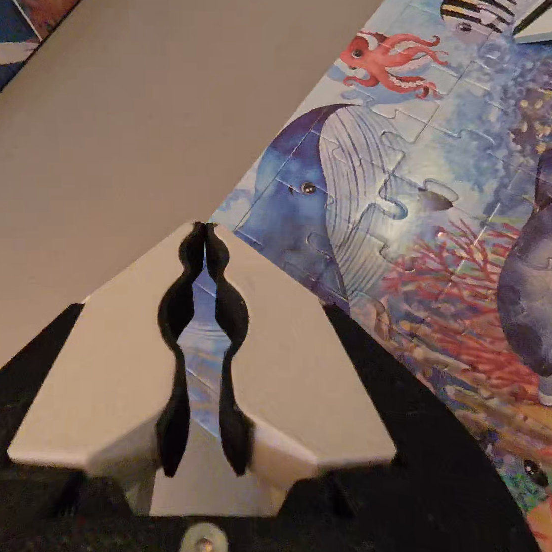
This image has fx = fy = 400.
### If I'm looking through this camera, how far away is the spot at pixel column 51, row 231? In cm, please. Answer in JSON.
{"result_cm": 19.2}

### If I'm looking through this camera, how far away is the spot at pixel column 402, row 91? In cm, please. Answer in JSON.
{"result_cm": 22.9}

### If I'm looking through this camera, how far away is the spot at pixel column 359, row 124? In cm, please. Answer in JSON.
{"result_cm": 22.1}

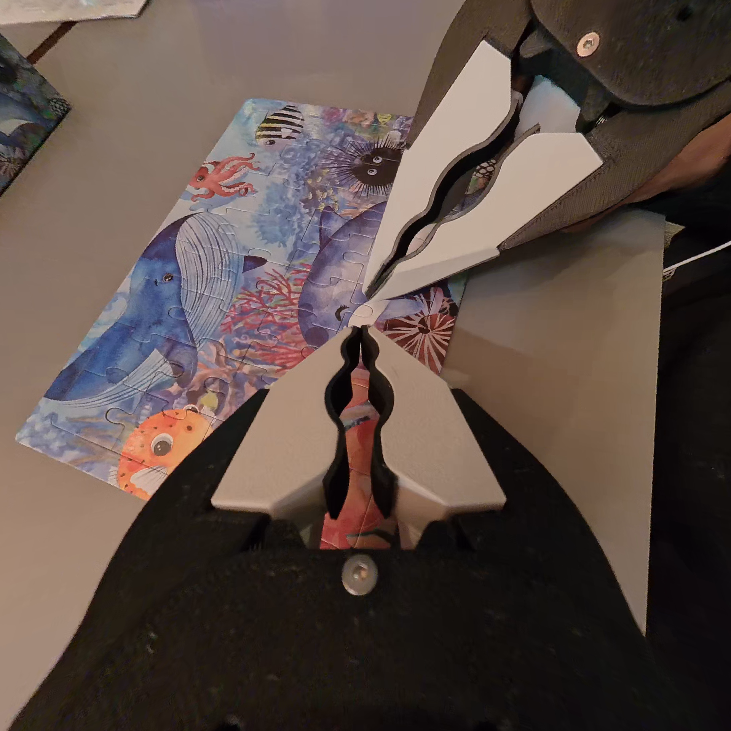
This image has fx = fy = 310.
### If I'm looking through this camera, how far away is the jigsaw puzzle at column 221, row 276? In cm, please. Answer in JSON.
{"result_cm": 19.9}

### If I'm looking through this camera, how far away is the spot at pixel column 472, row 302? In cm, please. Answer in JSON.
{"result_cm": 17.6}

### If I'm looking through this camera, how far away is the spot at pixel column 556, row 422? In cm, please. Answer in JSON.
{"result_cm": 15.0}

